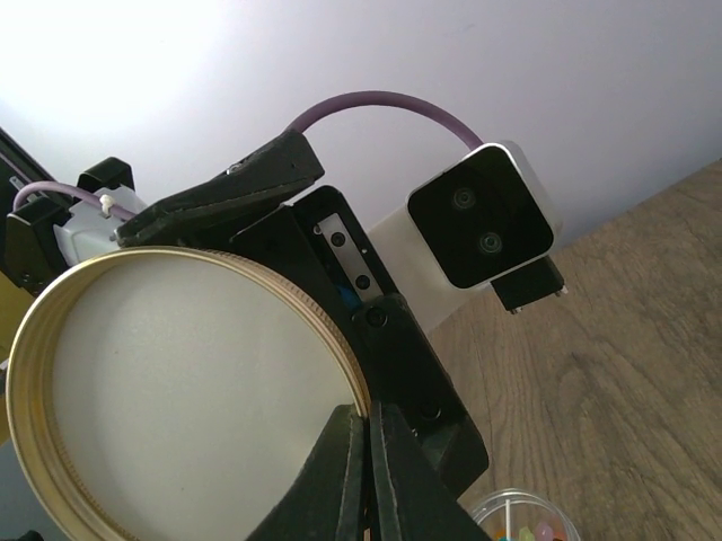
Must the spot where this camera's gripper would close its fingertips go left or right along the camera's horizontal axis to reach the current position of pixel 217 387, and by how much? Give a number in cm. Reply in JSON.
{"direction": "left", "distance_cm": 3.2}

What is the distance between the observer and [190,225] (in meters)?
0.103

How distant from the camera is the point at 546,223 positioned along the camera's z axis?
14.7 centimetres

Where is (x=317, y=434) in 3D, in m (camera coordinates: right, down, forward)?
(-0.009, 0.035, 0.094)

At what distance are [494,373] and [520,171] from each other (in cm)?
38.4

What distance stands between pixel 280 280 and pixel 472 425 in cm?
10.2

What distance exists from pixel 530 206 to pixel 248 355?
0.105m

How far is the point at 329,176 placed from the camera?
663 millimetres

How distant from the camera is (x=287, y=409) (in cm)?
9.3

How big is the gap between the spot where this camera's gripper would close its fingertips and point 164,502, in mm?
52

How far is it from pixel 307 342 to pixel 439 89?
0.570 m

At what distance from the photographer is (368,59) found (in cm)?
58.1

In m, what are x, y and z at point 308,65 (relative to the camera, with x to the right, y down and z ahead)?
(-0.069, -0.279, 0.597)

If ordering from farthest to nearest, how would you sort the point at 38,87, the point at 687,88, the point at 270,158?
the point at 38,87, the point at 687,88, the point at 270,158

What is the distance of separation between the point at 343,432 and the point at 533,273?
0.108m

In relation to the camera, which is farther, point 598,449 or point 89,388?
point 598,449

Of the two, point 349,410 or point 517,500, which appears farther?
point 517,500

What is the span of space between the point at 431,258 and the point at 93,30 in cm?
69.6

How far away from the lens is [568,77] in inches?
21.74

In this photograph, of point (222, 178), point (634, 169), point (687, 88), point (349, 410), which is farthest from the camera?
point (634, 169)

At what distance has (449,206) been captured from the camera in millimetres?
159

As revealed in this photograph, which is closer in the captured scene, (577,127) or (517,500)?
(517,500)

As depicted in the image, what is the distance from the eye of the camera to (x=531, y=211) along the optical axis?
0.148 metres

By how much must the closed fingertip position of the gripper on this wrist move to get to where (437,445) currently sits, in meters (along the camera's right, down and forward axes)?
(0.024, 0.022, 0.046)

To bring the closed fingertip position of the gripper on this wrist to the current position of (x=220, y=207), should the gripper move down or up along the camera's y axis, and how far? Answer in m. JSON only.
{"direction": "up", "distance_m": 0.050}

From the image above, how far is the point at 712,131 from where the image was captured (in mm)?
552

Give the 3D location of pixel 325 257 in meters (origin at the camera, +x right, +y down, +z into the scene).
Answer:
(-0.013, -0.005, 0.176)
